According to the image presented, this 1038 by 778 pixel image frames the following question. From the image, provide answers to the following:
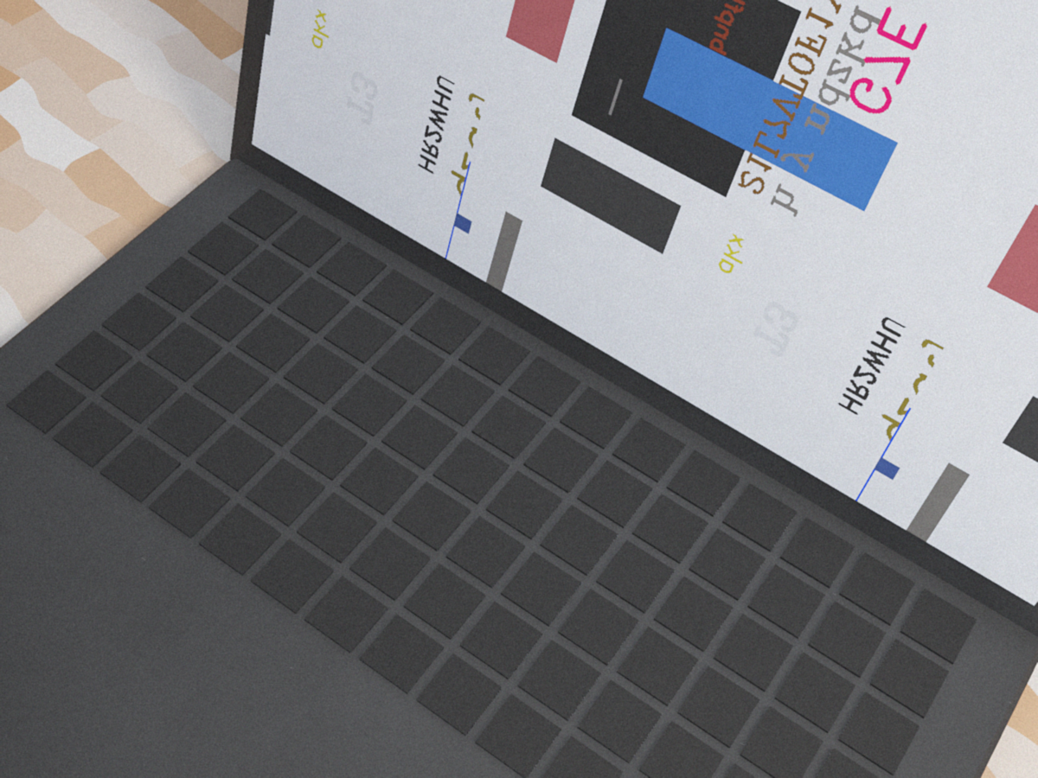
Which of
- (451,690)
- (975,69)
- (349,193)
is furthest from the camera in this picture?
(349,193)

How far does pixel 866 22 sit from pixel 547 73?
0.301 ft

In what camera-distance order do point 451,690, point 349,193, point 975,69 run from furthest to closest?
1. point 349,193
2. point 451,690
3. point 975,69

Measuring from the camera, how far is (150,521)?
36.0cm

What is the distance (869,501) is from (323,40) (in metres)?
0.215

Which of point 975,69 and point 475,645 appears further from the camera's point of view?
point 475,645

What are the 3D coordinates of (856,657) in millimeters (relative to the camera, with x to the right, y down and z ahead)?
(92, 73, 349)

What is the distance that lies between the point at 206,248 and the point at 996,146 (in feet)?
0.796

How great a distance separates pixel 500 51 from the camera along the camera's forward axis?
0.365 metres

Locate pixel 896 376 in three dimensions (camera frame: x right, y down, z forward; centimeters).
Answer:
(10.1, -0.3, 34.4)

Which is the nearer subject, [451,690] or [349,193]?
[451,690]

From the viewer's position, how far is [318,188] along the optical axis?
0.427 m

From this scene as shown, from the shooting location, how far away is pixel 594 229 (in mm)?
375

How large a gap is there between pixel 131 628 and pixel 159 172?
7.10 inches

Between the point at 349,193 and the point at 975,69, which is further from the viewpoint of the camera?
the point at 349,193

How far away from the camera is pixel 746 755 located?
33.1cm

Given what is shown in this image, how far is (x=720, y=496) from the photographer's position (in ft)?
1.232

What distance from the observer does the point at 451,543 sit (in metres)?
0.362

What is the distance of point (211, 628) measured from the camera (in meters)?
0.343

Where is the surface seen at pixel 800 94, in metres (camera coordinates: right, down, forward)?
(0.071, -0.074, 0.323)

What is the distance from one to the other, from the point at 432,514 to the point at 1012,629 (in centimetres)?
16.5

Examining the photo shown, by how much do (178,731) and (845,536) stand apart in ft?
0.629

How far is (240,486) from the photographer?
0.367m
